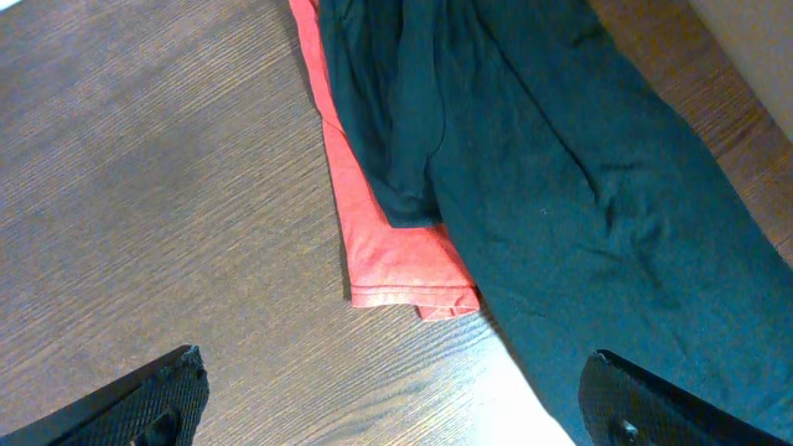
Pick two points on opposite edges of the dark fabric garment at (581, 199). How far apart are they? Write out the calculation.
Actual size ≈ 19.8 cm
Opposite edges: (478, 285), (680, 118)
Apparent size = √((680 - 478)² + (285 - 118)²) = 262 px
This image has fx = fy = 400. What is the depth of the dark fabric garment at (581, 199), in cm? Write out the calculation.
Depth = focal length · actual size / apparent size = 400 · 19.8 / 262 = 30.2 cm
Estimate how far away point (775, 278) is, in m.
0.305
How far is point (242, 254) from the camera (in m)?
0.305
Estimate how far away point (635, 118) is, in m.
0.294
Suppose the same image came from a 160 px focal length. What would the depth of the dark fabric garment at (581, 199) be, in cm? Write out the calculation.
Depth = focal length · actual size / apparent size = 160 · 19.8 / 262 = 12.1 cm
